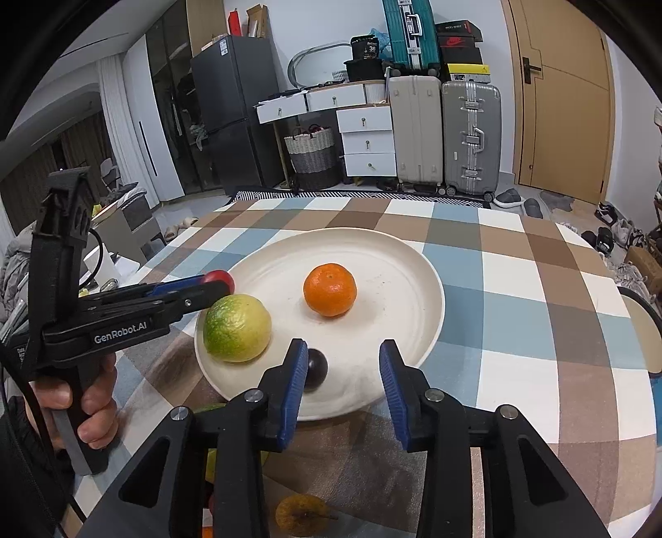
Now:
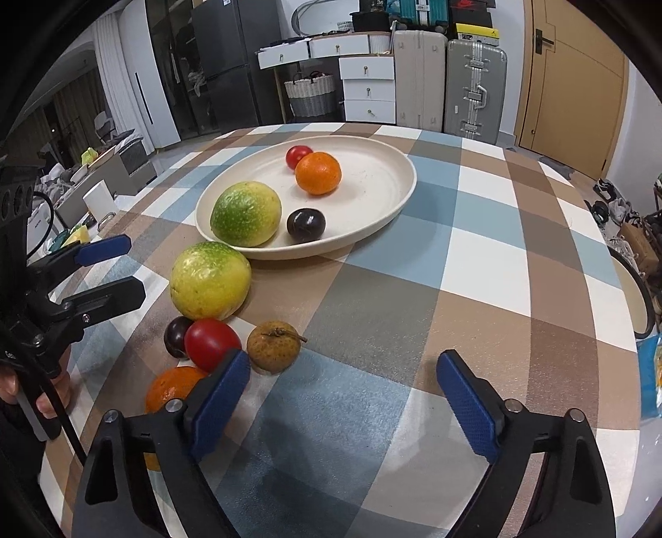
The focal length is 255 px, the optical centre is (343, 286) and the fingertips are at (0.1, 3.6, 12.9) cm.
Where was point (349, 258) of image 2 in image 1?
[374, 408]
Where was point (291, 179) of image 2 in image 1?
[297, 289]
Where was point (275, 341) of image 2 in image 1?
[306, 522]
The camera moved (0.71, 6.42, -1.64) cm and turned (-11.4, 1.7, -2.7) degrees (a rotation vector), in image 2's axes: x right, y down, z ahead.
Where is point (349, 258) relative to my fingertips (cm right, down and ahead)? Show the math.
In image 1: (374, 408)
Lens distortion: too large to triangulate
Depth by eye ≈ 17.2 cm
Right of the camera = (x - centre x) × depth / focal length = (349 - 343) × 17.2 / 255 = 0.4 cm
Down from the camera = (y - centre y) × depth / focal length = (258 - 286) × 17.2 / 255 = -1.9 cm
Offset = (right, down, depth) - fingertips = (0.4, -1.9, 17.2) - (0.1, 3.6, 12.9) = (0.3, -5.5, 4.3) cm
Between the fingers? no
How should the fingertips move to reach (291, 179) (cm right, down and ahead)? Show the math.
In image 1: (297, 289)
Lens distortion: too large to triangulate
Depth by eye ≈ 24.4 cm
Right of the camera ≈ -5.4 cm
Down from the camera ≈ -11.1 cm
Offset = (right, down, depth) - fingertips = (-5.4, -11.1, 24.4) - (0.1, 3.6, 12.9) = (-5.5, -14.7, 11.5) cm
Between the fingers? no
